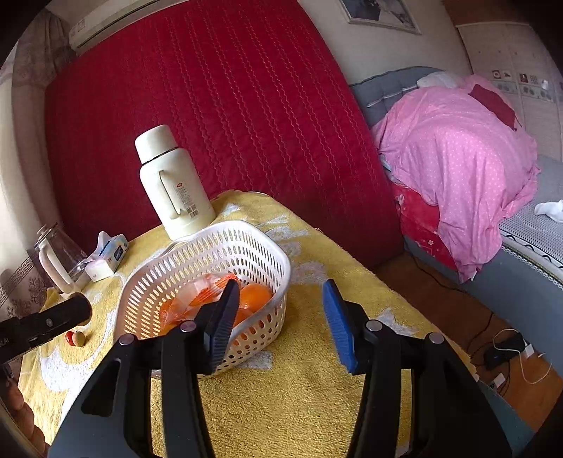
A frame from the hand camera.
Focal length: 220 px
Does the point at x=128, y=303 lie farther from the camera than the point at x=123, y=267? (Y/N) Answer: N
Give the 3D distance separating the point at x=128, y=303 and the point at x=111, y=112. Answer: 43.6 inches
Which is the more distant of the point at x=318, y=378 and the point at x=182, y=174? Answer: the point at x=182, y=174
